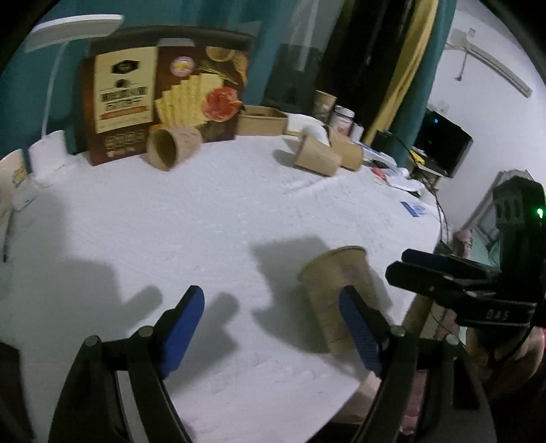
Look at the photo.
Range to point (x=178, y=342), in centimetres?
7.6
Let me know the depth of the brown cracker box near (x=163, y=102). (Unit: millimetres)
297
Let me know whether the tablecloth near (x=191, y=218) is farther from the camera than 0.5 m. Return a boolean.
false
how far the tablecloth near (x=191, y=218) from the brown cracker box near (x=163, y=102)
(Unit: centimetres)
24.7
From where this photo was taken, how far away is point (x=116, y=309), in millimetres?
148
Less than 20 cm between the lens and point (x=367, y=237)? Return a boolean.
false
